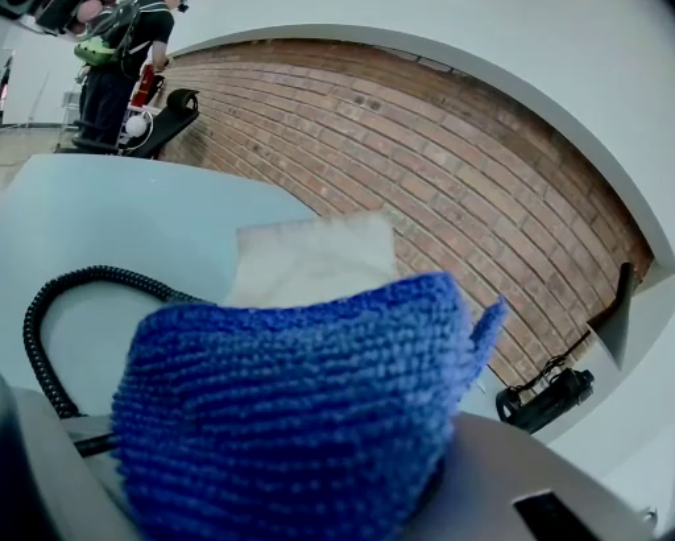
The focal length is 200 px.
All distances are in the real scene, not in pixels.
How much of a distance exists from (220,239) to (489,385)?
2.308 feet

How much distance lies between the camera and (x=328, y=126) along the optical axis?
0.669 metres

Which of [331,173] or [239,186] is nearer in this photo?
[239,186]

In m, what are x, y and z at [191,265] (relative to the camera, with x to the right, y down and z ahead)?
(-0.172, -0.007, 0.201)

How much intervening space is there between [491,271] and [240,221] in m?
0.663

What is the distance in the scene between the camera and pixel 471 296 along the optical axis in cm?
54.5

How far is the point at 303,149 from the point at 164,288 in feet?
2.539

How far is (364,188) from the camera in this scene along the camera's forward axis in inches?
25.46

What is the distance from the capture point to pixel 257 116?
31.98 inches

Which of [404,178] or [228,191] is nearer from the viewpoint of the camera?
[228,191]

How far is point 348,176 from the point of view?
2.185 feet

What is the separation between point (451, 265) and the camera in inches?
22.09

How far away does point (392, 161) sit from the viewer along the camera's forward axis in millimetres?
594

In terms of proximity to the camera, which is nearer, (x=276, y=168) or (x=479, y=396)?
(x=479, y=396)

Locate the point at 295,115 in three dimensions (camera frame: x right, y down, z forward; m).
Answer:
(-0.163, -0.665, 0.722)

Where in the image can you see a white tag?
[314, 259]

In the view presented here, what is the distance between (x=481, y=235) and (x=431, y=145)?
0.998ft

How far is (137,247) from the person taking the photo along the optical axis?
16.6cm
